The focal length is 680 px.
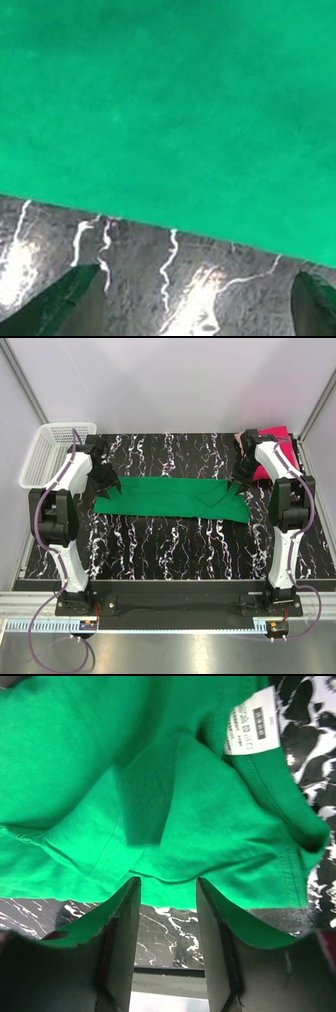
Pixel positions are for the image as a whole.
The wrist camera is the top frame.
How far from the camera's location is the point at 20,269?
0.807 ft

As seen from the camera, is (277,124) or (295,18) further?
(277,124)

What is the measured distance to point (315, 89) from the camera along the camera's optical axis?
0.199 m

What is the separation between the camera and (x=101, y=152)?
19.9 cm

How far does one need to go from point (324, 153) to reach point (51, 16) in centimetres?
9.5

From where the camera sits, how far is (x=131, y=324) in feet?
0.903

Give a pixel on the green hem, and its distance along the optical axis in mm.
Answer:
(169, 206), 217 mm

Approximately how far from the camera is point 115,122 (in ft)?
0.635

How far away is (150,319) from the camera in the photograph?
27.5cm

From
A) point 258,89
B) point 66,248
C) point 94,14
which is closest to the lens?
point 94,14

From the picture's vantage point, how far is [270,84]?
0.194 metres

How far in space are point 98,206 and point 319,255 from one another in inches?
3.41

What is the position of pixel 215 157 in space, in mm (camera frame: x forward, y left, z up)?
(206, -14, 3)

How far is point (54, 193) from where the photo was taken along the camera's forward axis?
208 mm

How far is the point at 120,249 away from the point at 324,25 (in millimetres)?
112

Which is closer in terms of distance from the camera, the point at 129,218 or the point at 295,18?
the point at 295,18

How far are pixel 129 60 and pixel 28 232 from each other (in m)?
0.084

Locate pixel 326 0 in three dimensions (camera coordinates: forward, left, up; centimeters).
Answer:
(17.5, -4.1, 4.3)
